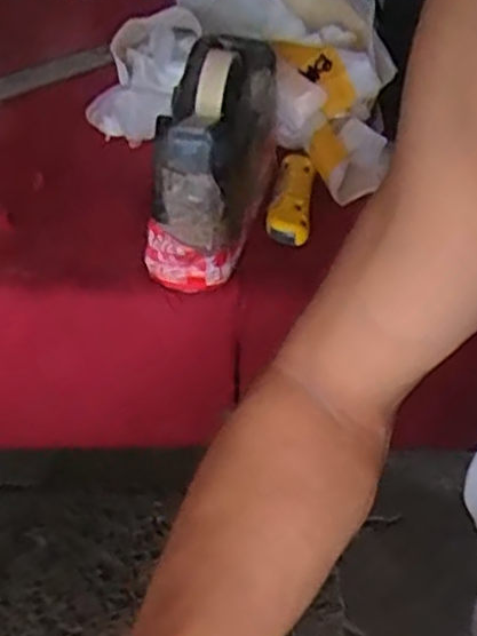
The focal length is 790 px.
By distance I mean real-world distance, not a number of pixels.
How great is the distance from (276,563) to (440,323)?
0.397 feet

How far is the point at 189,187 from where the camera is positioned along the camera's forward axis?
1.749 feet

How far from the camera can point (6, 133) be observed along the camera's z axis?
792 mm

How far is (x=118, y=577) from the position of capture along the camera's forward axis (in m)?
1.233

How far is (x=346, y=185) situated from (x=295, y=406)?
354 millimetres

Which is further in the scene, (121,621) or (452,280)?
(121,621)

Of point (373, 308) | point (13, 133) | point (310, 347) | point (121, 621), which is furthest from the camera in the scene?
point (121, 621)

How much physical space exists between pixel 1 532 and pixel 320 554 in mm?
1062

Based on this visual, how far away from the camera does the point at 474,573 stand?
1166 mm

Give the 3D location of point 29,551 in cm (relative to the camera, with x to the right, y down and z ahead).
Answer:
(-33.5, 37.5, 125.2)

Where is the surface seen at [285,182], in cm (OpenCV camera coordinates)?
(4.0, -11.4, 67.5)

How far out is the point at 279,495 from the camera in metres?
0.327

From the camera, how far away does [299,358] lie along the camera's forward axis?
34.3 centimetres

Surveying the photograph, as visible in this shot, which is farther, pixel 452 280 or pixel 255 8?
pixel 255 8

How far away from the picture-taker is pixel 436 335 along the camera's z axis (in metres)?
0.299

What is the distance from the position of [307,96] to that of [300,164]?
0.055 metres

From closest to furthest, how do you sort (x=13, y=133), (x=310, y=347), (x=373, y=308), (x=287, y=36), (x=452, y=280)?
(x=452, y=280) → (x=373, y=308) → (x=310, y=347) → (x=287, y=36) → (x=13, y=133)

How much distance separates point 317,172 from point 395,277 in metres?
0.412

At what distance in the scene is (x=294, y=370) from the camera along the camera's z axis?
0.344 m

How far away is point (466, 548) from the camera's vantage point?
117.7 centimetres

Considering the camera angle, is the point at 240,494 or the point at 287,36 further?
the point at 287,36

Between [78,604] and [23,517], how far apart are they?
0.614 feet

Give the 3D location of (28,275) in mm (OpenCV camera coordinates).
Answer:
(-162, -32, 621)
